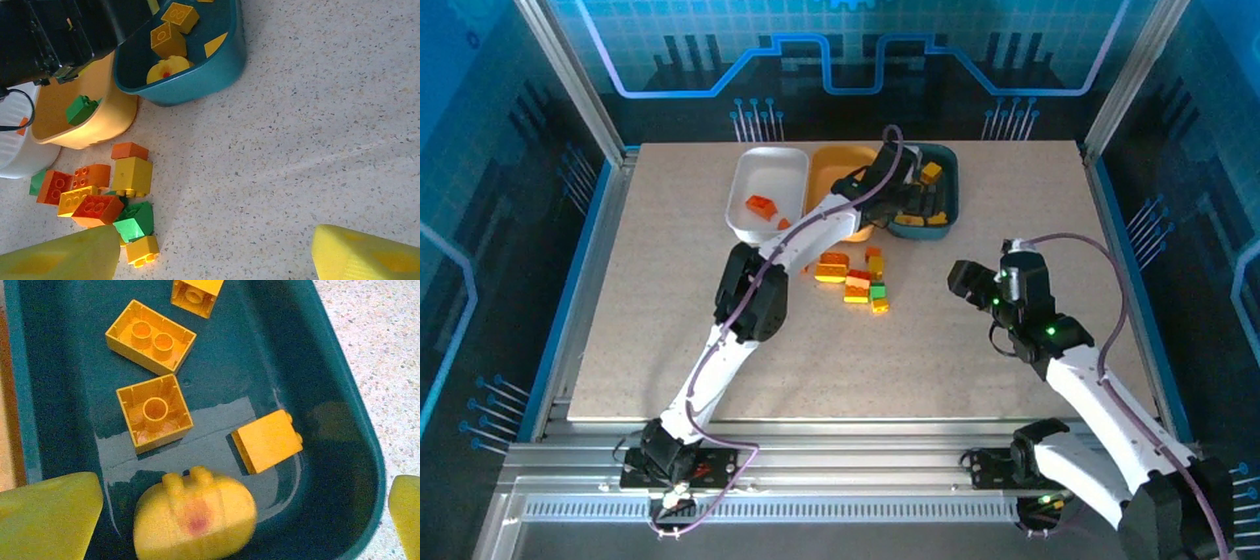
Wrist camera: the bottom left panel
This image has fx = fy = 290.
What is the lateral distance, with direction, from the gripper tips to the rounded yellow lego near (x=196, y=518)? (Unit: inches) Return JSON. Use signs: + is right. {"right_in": -1.0}
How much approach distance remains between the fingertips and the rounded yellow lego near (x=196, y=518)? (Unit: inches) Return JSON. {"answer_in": 1.4}
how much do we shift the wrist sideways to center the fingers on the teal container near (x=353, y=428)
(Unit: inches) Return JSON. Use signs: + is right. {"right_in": 2.5}
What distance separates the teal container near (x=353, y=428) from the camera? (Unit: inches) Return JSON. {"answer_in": 6.7}
